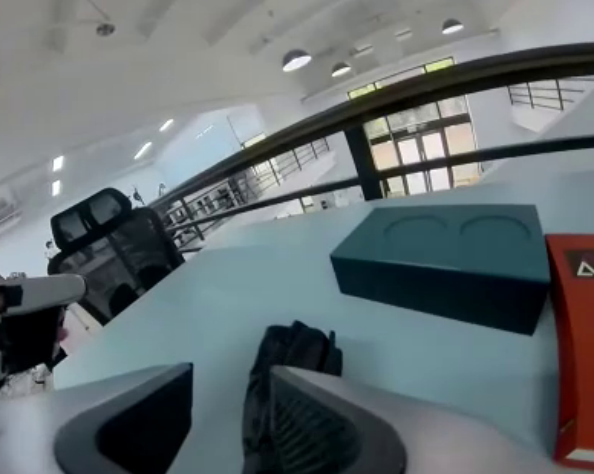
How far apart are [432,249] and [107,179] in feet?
19.316

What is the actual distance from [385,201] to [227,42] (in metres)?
5.164

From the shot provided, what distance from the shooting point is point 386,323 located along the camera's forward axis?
0.895ft

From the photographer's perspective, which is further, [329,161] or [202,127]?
[329,161]

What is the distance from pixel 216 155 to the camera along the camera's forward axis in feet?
16.648

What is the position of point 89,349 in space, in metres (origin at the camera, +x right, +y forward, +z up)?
(-0.506, 0.386, -0.287)

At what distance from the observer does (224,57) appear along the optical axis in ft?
13.120

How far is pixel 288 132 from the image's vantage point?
74.6cm

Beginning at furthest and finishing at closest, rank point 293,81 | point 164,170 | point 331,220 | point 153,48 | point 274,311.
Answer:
point 293,81 > point 164,170 > point 153,48 > point 331,220 > point 274,311

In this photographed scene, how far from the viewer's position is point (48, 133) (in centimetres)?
154.9

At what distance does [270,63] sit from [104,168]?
15.562ft

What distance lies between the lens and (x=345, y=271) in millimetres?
317

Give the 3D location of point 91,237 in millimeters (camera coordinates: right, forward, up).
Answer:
(-796, 673, 10)

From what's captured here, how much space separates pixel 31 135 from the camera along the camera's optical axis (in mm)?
1383

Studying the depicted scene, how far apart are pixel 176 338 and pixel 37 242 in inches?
213.12

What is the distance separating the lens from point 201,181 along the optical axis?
40.26 inches

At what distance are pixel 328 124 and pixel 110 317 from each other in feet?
3.354

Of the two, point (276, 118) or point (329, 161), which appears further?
point (329, 161)

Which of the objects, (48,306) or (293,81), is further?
(293,81)

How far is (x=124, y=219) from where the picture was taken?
797 mm

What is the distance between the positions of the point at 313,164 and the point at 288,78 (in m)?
2.451

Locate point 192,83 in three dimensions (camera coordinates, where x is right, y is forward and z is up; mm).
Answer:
(-1658, 3343, 2737)

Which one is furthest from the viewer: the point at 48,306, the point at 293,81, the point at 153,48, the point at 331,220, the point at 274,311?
the point at 293,81
